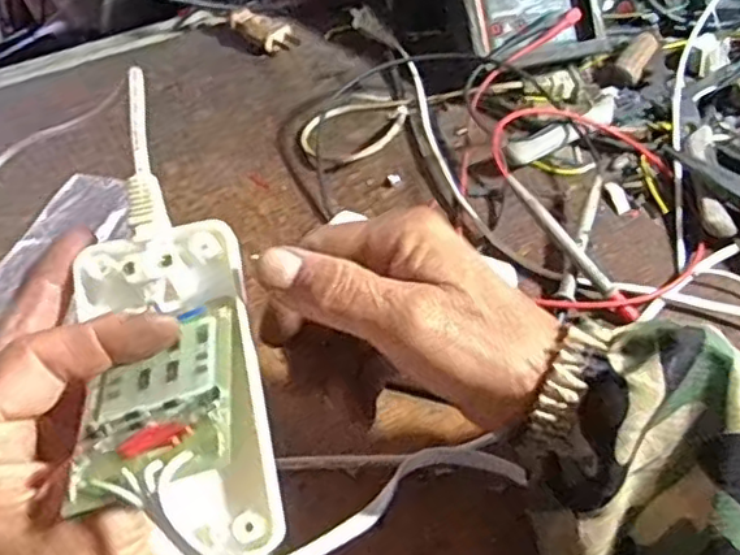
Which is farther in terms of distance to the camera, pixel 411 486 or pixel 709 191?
pixel 709 191

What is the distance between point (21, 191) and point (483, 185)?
299 millimetres

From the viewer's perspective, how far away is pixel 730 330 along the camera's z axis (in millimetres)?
424

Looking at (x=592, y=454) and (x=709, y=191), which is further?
(x=709, y=191)

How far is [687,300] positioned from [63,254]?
1.068 ft

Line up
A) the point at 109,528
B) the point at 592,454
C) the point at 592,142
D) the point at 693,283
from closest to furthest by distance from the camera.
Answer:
the point at 109,528 < the point at 592,454 < the point at 693,283 < the point at 592,142

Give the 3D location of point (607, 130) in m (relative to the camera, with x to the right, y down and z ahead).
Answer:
(0.166, -0.102, 0.518)

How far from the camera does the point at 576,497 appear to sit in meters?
0.28

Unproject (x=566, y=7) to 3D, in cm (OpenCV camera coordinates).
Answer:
(14.9, -20.5, 56.7)

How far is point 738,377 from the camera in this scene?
273mm

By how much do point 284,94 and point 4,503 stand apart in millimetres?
401

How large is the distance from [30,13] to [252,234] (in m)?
1.70

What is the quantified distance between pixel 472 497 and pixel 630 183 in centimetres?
24.6

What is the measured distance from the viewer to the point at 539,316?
303 millimetres

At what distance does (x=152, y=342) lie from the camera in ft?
0.93

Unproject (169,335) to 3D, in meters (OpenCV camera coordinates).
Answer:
(-0.069, 0.020, 0.286)

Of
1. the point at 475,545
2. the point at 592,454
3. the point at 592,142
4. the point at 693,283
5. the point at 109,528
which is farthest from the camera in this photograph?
the point at 592,142

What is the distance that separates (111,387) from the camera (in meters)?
0.28

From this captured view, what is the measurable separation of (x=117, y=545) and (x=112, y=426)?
37 millimetres

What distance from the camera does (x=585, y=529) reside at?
276mm

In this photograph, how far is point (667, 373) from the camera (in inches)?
10.66

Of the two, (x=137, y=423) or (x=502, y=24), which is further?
(x=502, y=24)

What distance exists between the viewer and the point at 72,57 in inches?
26.14
